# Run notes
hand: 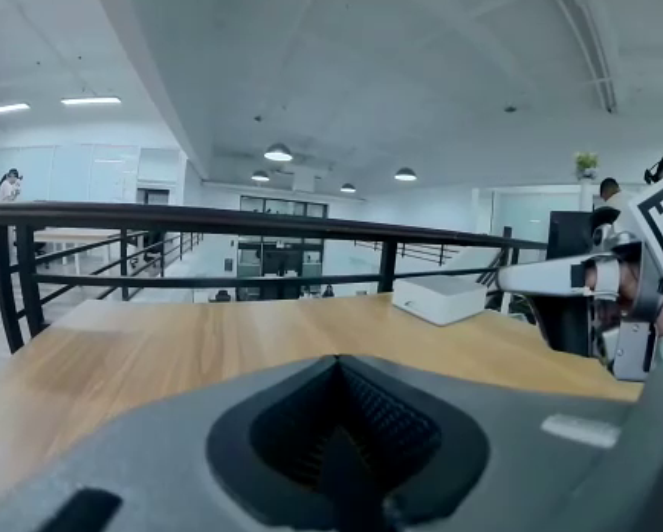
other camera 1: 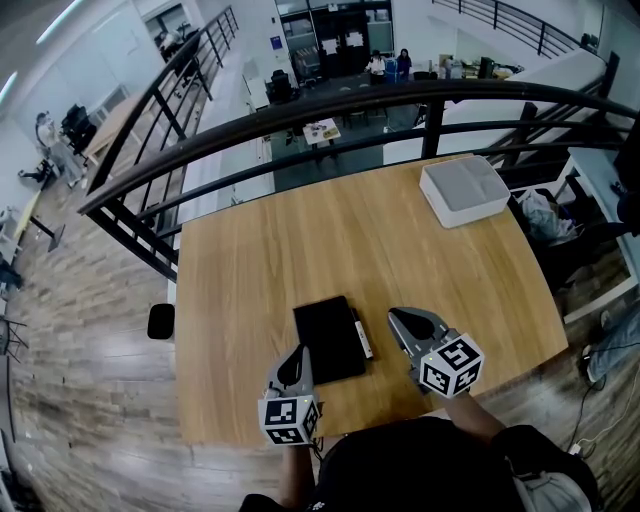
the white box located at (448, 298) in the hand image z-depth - 0.57 metres
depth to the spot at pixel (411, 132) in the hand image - 4.88 metres
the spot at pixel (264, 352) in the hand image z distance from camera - 0.42 metres
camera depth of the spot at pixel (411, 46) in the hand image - 2.28 metres
